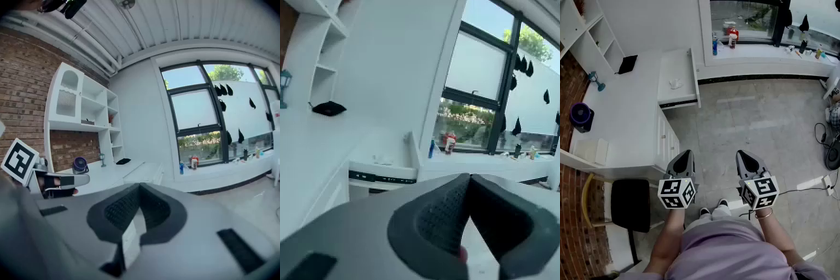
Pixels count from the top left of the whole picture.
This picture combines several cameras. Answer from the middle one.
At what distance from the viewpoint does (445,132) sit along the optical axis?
1.705 m

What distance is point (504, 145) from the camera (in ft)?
6.127

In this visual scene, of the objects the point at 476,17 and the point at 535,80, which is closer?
the point at 476,17

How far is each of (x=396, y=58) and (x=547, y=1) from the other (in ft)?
7.099

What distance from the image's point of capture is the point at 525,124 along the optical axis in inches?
71.65

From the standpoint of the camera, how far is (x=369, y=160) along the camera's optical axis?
2.336ft

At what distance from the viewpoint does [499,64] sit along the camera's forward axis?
147.1 centimetres

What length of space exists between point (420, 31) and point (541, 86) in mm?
2098

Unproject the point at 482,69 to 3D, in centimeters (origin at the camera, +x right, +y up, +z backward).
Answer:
(72.2, 83.8, -147.1)

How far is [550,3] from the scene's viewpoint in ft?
2.662

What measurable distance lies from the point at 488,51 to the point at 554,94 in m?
1.682

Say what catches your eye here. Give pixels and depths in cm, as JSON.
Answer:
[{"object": "drawer", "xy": [382, 169], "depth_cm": 52.3}]

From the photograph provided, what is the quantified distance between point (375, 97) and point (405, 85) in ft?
0.811

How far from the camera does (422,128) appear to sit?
1283mm

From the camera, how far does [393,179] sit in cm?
54.0

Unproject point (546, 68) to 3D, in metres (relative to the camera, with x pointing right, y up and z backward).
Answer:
(2.056, 1.124, -1.565)

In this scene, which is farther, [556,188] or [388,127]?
[556,188]

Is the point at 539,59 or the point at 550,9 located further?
the point at 539,59
